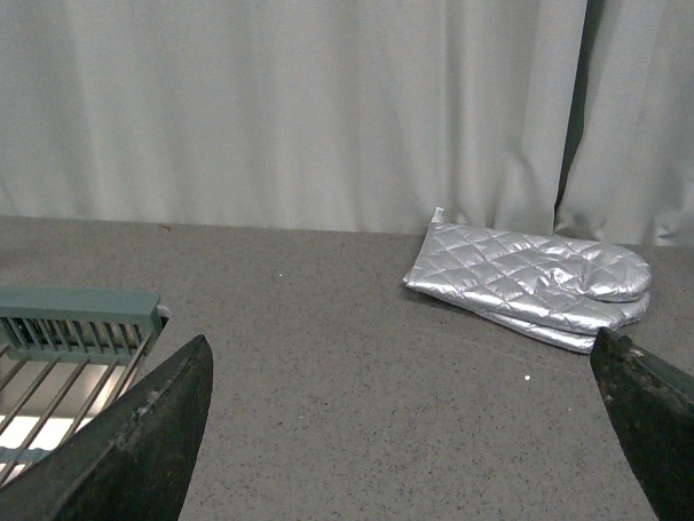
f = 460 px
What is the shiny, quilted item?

It looks like a silver oven mitt.

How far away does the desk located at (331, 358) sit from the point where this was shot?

Roughly 449 mm

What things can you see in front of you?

I can see a quilted silver oven mitt, part of a slatted rack or basket, a grey speckled surface and a pale curtain.

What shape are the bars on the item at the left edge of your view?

Long, straight and thin

